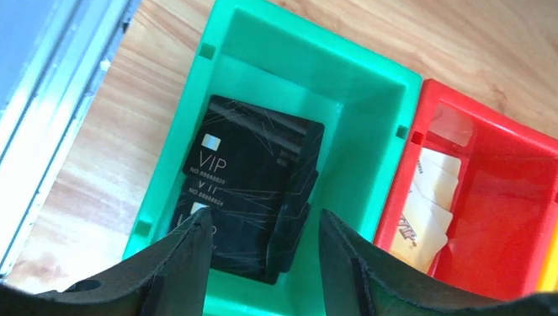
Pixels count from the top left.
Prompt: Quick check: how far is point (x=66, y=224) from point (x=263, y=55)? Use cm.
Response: 16.5 centimeters

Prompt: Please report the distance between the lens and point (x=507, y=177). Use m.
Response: 0.265 meters

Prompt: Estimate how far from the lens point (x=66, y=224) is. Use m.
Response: 0.227 meters

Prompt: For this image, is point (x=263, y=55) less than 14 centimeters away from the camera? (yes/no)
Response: no

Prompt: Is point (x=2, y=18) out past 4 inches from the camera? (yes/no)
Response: yes

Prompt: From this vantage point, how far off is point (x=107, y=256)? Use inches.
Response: 9.2 inches

